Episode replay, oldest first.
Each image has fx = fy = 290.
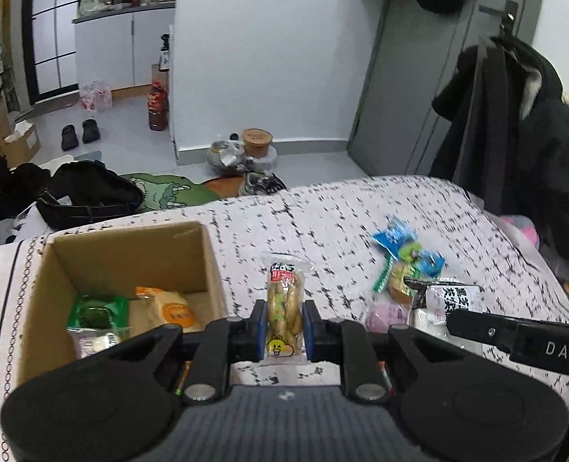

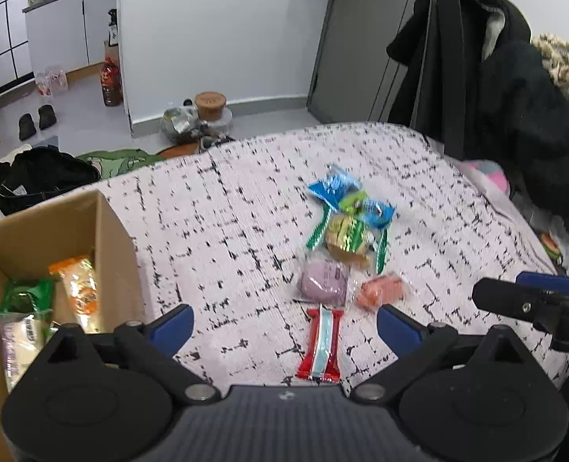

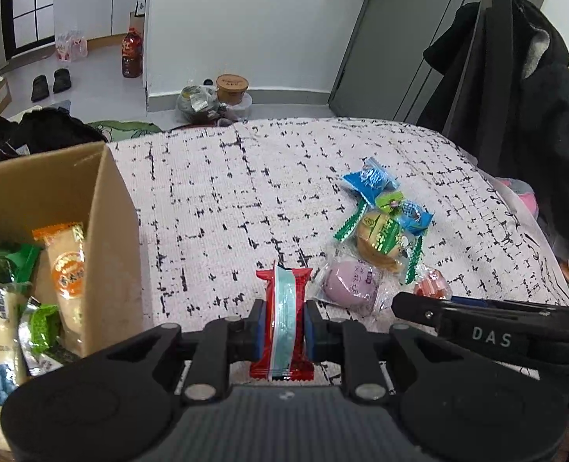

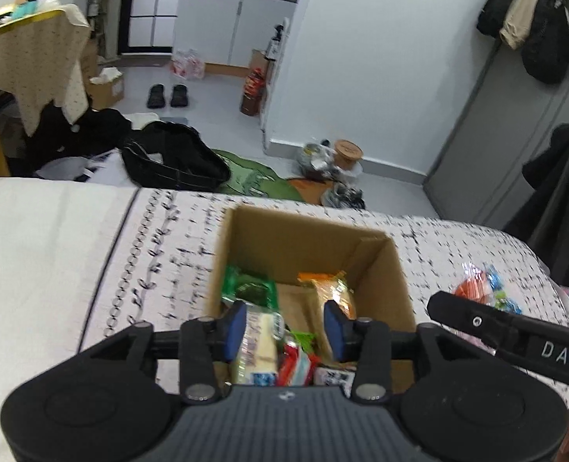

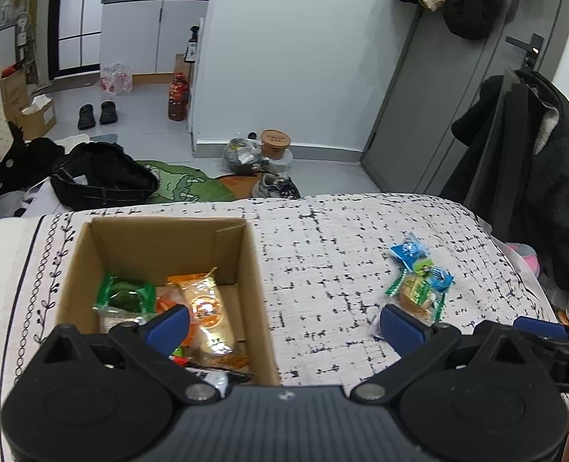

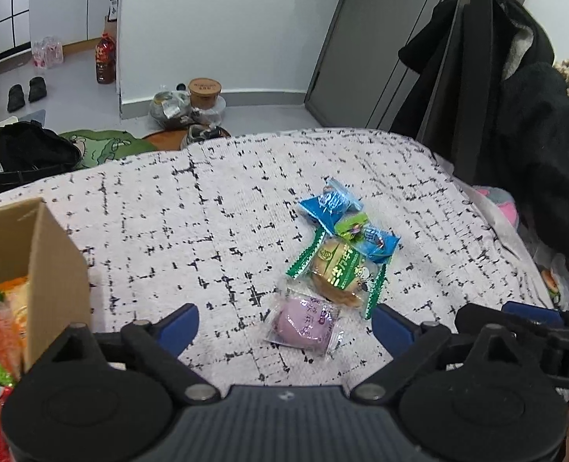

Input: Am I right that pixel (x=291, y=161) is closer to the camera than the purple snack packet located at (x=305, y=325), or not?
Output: no
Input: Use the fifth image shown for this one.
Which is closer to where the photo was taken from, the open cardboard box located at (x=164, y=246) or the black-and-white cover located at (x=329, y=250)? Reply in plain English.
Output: Weighing the open cardboard box located at (x=164, y=246) against the black-and-white cover located at (x=329, y=250) for camera distance, the nearer is the open cardboard box.
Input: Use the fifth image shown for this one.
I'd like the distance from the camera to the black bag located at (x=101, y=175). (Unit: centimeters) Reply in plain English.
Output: As far as I can tell, the black bag located at (x=101, y=175) is 82.9cm from the camera.
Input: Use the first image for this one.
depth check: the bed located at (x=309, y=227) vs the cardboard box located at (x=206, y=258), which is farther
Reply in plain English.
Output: Between the bed located at (x=309, y=227) and the cardboard box located at (x=206, y=258), the greater distance from the camera belongs to the bed.
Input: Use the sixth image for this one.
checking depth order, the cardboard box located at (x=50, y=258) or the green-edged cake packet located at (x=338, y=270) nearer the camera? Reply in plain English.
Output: Looking at the cardboard box located at (x=50, y=258) and the green-edged cake packet located at (x=338, y=270), the camera sits closer to the cardboard box.
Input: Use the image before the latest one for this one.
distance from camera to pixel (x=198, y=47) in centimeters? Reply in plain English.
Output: The camera is separated from pixel (x=198, y=47) by 110.0cm.
